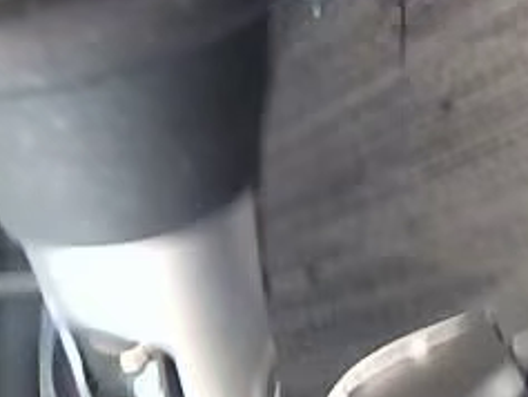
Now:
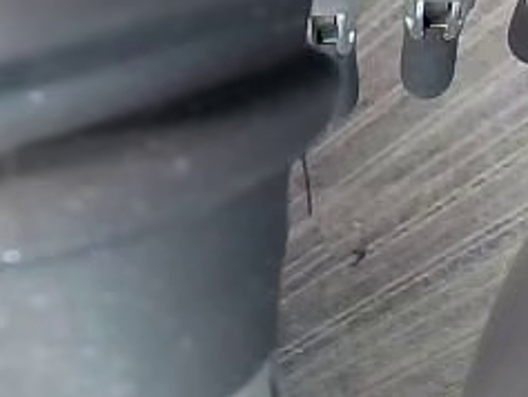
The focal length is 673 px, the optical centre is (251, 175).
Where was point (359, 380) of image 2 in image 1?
[429, 227]
